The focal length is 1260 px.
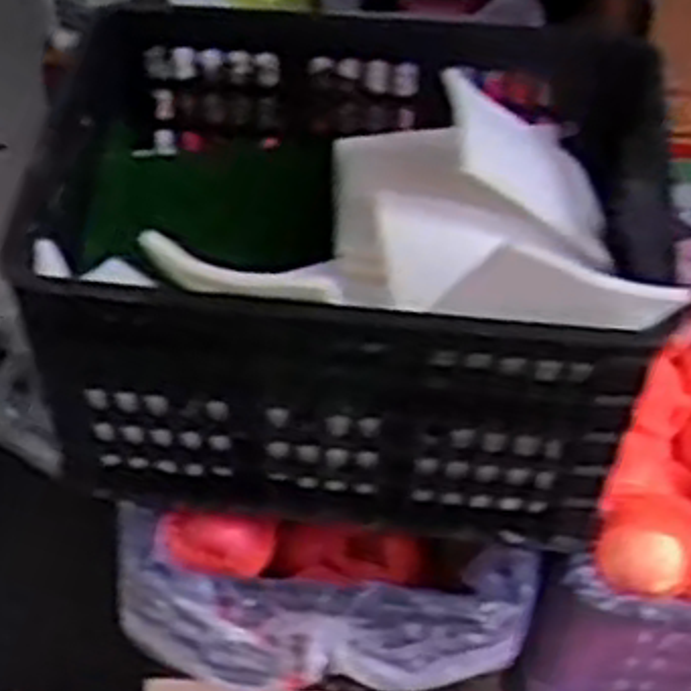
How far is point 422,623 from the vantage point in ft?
3.57

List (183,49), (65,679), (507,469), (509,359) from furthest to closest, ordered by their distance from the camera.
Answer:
1. (65,679)
2. (183,49)
3. (507,469)
4. (509,359)

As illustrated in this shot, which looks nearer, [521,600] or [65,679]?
[521,600]

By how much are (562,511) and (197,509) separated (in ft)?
1.05

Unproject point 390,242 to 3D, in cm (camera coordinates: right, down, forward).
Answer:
(3.5, -8.3, 101.8)

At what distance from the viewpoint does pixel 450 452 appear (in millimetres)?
1034

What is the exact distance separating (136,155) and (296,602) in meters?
0.46

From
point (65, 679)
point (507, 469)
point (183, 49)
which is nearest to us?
point (507, 469)

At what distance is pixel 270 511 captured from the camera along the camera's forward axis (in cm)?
111.5

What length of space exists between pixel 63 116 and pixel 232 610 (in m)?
0.46

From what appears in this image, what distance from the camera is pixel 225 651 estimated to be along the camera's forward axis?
1112 mm

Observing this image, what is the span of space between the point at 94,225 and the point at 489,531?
0.44 meters

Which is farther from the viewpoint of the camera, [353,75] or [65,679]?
[65,679]

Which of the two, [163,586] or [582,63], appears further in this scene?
[582,63]

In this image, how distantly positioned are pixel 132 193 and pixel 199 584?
0.36 metres

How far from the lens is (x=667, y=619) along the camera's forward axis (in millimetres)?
1092

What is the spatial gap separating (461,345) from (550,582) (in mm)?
285

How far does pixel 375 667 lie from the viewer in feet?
3.66

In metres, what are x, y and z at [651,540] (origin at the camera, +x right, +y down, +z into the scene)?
(0.264, 0.169, 1.113)

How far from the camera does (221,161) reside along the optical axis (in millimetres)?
1216

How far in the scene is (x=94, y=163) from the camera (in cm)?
112.1

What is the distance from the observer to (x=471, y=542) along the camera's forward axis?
1.12 meters

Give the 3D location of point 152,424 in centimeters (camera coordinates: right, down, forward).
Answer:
(-16.0, 6.6, 104.0)
